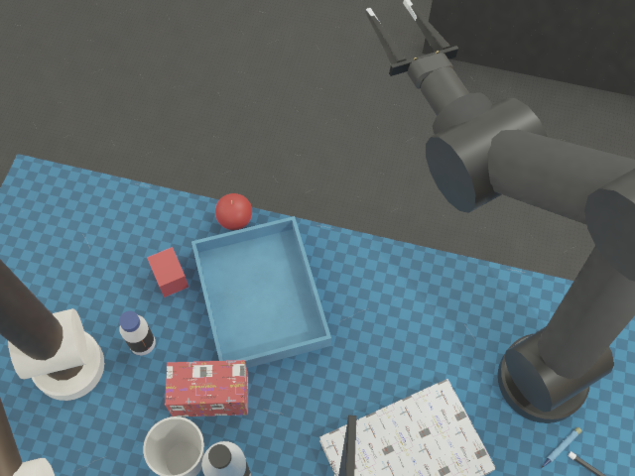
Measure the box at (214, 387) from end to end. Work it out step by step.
Physical size ≈ 12.3 cm
Endpoints: (165, 389), (248, 387)
Apparent size = √((248 - 165)² + (389 - 387)²) = 83 px
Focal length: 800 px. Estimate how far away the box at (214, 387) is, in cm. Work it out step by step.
Depth = focal length × physical size / apparent size = 800 × 12.3 / 83 = 118.6 cm
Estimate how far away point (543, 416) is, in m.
1.227
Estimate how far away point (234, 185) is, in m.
2.368
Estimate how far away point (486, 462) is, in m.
1.202
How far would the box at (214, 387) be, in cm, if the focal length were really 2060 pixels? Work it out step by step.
Depth = focal length × physical size / apparent size = 2060 × 12.3 / 83 = 305.3 cm
